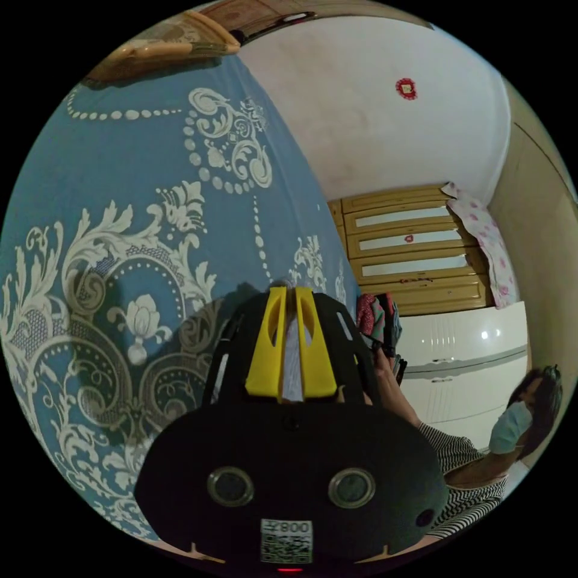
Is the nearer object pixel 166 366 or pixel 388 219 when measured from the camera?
pixel 166 366

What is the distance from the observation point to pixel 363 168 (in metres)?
2.023

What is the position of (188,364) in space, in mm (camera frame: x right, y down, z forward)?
(-123, 84, 169)

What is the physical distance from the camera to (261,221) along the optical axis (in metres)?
0.318

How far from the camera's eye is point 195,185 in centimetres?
18.4

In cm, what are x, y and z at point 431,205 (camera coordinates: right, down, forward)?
(220.0, -139.5, 189.4)

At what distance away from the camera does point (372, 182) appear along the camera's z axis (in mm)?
2243

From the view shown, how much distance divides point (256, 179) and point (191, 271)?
0.250m

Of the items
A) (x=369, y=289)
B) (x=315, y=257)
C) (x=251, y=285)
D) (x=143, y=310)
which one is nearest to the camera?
(x=143, y=310)

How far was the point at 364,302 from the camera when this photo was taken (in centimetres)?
148.5

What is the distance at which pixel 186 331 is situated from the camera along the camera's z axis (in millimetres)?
173

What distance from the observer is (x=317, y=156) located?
193.0cm

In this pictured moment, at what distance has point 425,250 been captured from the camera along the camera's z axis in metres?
1.846

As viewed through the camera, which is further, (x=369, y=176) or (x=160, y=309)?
(x=369, y=176)

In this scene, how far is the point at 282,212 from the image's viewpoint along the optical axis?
393mm

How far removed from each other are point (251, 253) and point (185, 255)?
130 millimetres

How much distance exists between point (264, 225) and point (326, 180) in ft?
9.037

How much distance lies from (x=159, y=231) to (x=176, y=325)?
0.354 ft

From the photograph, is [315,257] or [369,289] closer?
[315,257]

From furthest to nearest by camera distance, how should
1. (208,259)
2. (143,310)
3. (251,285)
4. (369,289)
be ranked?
(369,289) > (251,285) > (208,259) > (143,310)

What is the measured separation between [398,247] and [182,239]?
2.558 m

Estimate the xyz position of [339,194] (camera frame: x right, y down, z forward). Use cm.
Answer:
(84.7, -178.5, 264.7)

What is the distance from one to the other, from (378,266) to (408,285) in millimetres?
491
